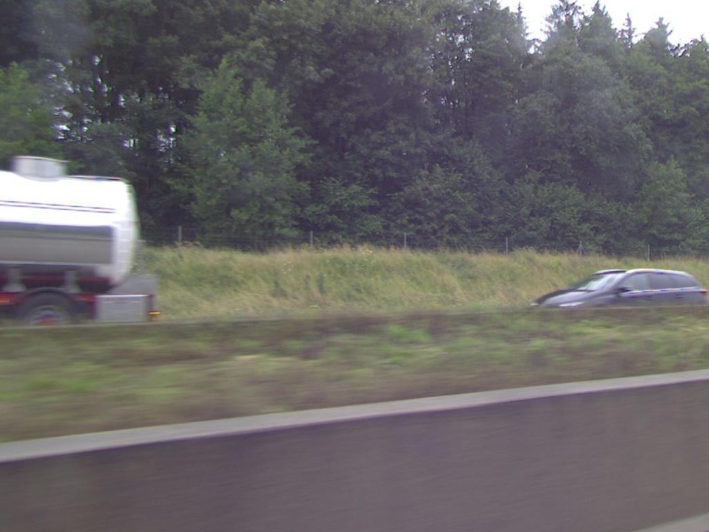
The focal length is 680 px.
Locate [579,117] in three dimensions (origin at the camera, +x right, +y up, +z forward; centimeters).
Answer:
(1665, 1066, 4813)

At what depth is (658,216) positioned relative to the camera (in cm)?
4876

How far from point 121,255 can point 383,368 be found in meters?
11.3

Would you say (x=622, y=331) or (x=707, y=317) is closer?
(x=622, y=331)

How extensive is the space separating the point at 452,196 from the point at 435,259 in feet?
47.0

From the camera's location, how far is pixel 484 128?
5054 cm

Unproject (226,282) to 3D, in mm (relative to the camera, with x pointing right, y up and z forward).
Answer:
(-2625, -336, 14878)

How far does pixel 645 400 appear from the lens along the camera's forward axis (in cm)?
297

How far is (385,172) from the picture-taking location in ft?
150

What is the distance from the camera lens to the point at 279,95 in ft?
134

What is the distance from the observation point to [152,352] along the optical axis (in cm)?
402

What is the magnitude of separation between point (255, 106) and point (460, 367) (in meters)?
37.3

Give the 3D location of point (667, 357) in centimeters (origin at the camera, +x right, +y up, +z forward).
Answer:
(164, -47, 335)

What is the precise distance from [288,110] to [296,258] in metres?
18.6

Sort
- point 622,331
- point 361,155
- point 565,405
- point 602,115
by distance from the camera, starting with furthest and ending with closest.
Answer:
point 602,115 > point 361,155 > point 622,331 > point 565,405

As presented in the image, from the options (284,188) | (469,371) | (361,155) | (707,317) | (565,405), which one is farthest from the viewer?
(361,155)

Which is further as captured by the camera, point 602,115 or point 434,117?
point 602,115

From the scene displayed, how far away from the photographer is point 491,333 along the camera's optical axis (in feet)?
15.1

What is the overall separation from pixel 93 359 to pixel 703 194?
2306 inches

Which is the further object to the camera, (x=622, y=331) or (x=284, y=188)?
(x=284, y=188)

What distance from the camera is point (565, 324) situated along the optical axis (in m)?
5.10

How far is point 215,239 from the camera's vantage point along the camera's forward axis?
14.4m

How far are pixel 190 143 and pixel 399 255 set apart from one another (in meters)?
14.7
